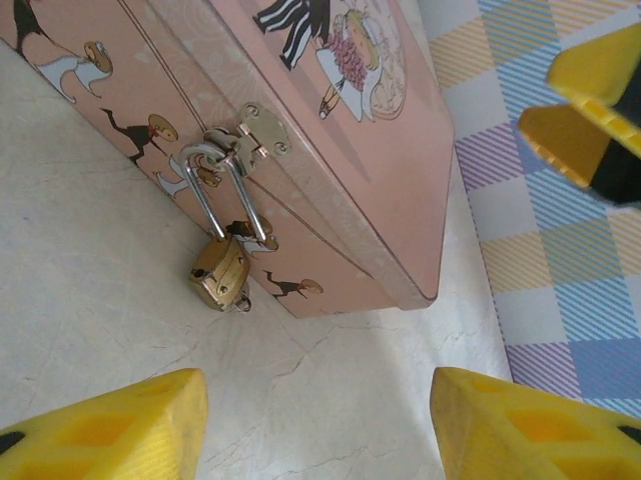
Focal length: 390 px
> With y pointing up, when moving the mouse from the hasp located at (255, 135) to the padlock located at (221, 273), is the vertical offset negative or positive?
1. negative 2. positive
1
> Moving the padlock located at (221, 273) the least distance sideways to touch a side border, which border, right or left, would it touch?
1. right 2. left
2
